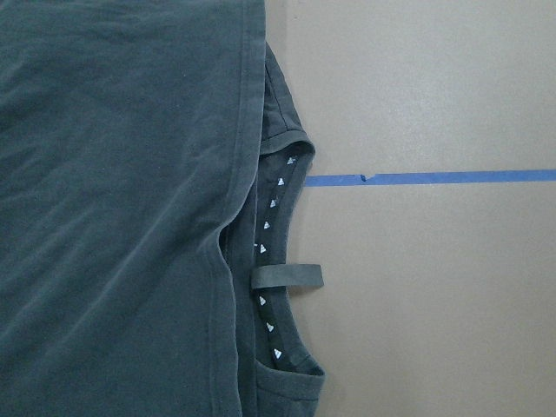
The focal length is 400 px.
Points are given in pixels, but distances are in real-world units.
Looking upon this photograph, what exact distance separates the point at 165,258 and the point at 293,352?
11.8 cm

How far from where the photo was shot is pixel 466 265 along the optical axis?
11.63 inches

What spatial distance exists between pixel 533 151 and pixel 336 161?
15.9cm

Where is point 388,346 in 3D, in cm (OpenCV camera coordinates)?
(7.6, 9.7, 27.9)

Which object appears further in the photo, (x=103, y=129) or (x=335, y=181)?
(x=103, y=129)

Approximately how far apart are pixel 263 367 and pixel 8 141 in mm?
313

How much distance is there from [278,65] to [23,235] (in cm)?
27.0

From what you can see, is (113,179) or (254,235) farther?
(113,179)

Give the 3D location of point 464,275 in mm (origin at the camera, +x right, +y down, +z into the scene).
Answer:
(135, 50, 293)

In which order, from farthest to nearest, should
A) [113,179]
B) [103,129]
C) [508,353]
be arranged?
[103,129] → [113,179] → [508,353]

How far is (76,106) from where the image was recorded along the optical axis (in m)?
0.385

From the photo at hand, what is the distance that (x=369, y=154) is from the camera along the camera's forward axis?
34.0cm

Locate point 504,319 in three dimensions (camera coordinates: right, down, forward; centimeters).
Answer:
(15.6, 7.8, 27.9)

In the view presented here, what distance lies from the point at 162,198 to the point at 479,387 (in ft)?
0.893

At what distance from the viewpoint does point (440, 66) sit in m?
0.369

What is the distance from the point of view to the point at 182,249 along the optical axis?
0.310 m

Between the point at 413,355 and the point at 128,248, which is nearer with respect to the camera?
the point at 413,355

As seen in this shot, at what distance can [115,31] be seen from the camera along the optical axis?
1.362 feet

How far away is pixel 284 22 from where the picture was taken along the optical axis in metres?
0.409

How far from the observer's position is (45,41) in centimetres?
41.9

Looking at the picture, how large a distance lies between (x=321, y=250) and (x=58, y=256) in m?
0.211

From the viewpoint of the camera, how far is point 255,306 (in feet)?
0.973

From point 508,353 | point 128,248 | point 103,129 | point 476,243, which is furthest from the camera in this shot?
point 103,129
